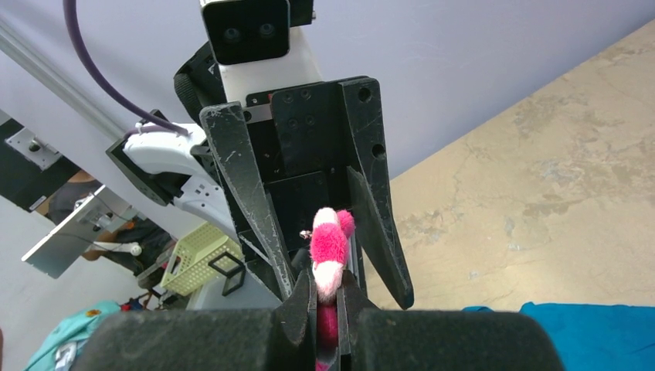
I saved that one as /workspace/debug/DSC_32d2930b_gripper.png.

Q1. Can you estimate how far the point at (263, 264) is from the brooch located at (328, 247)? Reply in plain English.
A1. The distance from the brooch located at (328, 247) to the point at (263, 264) is 85 mm.

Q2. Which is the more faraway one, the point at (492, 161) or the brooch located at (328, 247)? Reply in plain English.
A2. Given the point at (492, 161) and the brooch located at (328, 247), the farther one from the lens is the point at (492, 161).

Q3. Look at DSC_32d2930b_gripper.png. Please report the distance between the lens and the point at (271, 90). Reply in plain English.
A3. The camera is separated from the point at (271, 90) by 196 mm.

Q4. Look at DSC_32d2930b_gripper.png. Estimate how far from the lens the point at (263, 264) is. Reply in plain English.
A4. The point at (263, 264) sits 199 mm from the camera.

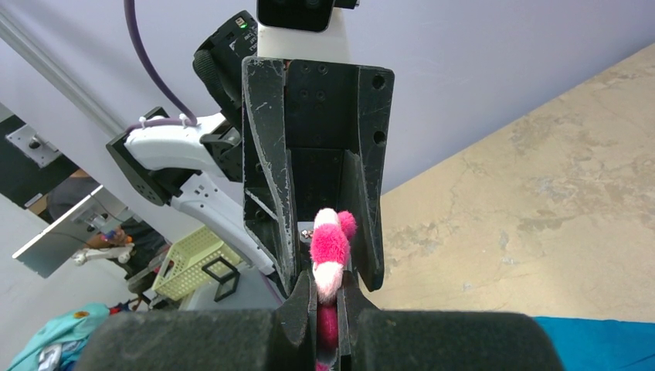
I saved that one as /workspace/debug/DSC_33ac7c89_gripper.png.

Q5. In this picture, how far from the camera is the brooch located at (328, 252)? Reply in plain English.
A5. The distance between the lens and the brooch located at (328, 252) is 126 mm.

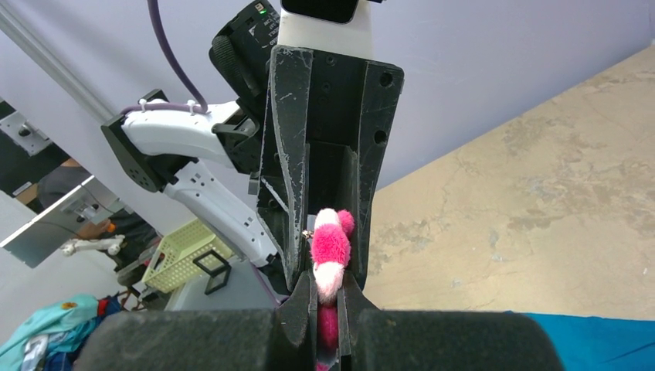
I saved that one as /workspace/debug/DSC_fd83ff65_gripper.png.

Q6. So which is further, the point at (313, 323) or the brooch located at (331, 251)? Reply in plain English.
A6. As for the point at (313, 323) and the brooch located at (331, 251), the farther away is the brooch located at (331, 251).

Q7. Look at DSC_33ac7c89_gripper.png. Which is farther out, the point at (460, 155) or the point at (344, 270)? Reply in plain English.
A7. Of the point at (460, 155) and the point at (344, 270), the more remote from the camera is the point at (460, 155).

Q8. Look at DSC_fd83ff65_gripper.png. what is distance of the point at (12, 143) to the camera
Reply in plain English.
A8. Measured from the camera, the point at (12, 143) is 1023 mm away.

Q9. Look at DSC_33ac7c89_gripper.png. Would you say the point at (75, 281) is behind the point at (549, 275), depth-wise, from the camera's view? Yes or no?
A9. yes

